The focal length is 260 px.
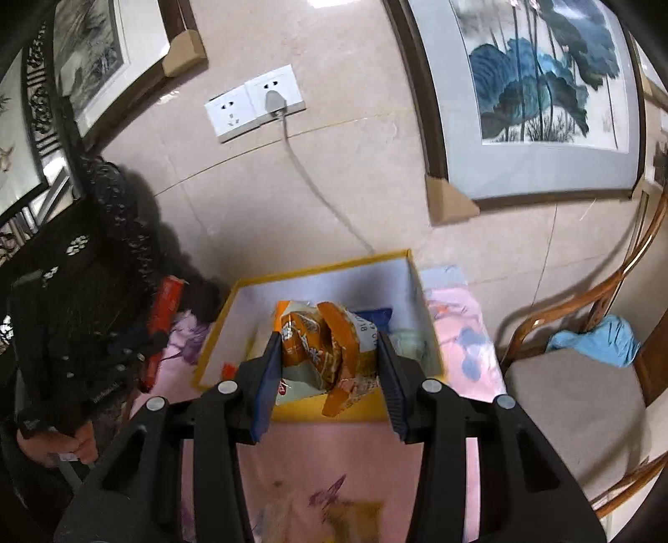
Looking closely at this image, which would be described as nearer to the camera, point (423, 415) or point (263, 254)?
point (423, 415)

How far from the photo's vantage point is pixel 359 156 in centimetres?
40.7

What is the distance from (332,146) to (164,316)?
359mm

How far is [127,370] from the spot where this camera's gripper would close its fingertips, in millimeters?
153

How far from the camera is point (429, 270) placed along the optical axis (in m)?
0.528

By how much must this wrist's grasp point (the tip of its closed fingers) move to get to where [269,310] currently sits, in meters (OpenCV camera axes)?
(-0.126, 0.041, 0.381)

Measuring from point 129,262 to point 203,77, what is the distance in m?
0.453

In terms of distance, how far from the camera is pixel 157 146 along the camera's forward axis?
0.401 metres

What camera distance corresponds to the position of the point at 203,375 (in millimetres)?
318

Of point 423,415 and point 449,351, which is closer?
point 423,415

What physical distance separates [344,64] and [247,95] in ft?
0.549

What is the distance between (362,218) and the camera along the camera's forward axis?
48.2 centimetres

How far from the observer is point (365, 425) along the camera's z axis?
12.31 inches

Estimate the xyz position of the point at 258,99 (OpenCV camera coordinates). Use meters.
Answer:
(-0.121, -0.290, 0.346)

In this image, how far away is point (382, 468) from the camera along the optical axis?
257 mm

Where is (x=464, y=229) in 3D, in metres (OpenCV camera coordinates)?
(0.271, -0.089, 0.469)

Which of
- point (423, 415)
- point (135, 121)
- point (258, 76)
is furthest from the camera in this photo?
point (135, 121)

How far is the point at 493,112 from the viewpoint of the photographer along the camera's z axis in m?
0.293

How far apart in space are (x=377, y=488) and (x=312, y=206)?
0.473 meters

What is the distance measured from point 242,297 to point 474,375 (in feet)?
1.409

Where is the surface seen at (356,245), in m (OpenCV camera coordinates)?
(0.051, -0.055, 0.520)

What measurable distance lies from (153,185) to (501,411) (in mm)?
654

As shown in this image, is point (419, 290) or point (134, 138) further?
point (134, 138)

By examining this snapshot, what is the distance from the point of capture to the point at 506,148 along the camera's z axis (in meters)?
0.327

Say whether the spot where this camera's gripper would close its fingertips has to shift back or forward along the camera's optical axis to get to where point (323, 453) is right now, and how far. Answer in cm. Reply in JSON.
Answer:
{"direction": "forward", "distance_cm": 16.4}

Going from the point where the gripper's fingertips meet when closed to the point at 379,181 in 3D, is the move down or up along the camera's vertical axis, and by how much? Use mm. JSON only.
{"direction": "up", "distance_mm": 200}

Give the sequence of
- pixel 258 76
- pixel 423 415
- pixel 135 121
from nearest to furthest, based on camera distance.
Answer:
pixel 423 415, pixel 258 76, pixel 135 121
